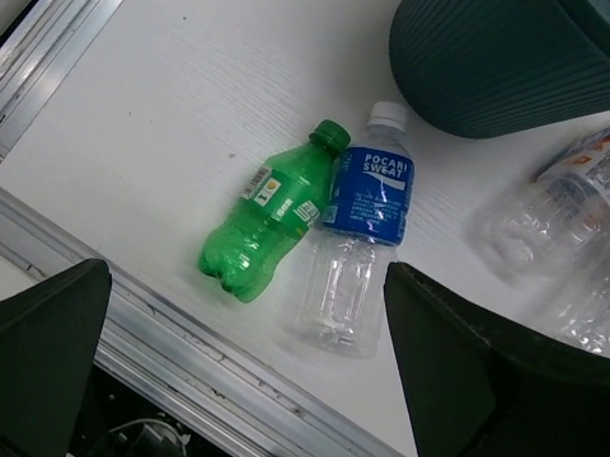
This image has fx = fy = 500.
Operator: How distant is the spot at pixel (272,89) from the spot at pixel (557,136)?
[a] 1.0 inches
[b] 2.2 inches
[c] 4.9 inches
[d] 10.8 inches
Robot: [d] 10.8 inches
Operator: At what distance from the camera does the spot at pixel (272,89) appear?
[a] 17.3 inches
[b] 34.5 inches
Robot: [a] 17.3 inches
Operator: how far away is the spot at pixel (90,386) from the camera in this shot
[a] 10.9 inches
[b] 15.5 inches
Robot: [b] 15.5 inches
